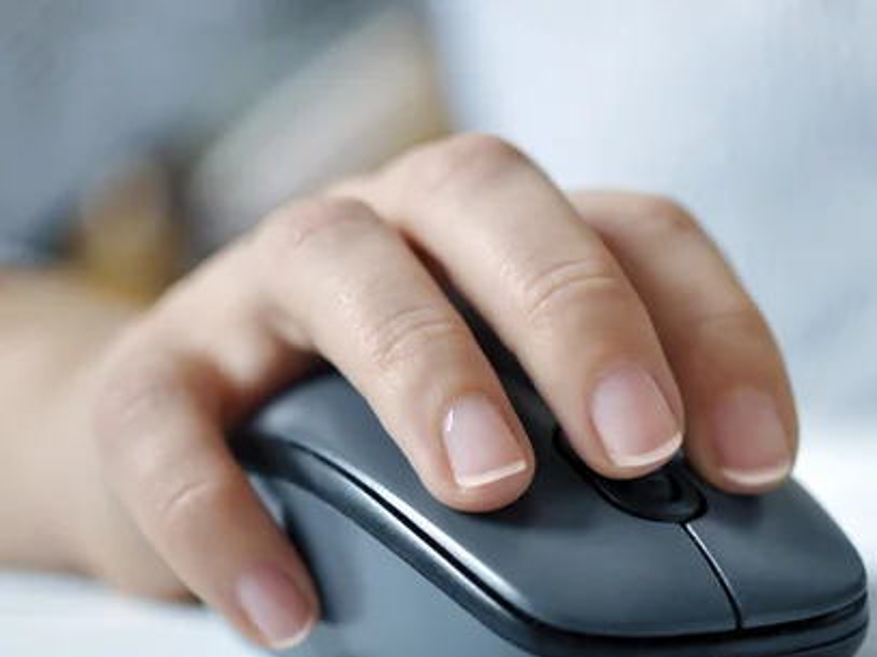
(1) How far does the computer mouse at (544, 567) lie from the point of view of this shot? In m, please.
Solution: Maybe 0.355 m.
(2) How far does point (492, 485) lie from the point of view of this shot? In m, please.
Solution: Maybe 0.362 m.
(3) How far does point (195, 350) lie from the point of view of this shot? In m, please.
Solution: Maybe 0.434 m.
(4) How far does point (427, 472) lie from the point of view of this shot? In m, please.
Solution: Maybe 0.367 m.
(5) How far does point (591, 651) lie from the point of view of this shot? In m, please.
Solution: Maybe 0.351 m.
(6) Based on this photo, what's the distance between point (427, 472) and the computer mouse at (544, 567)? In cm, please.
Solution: roughly 2.6 cm
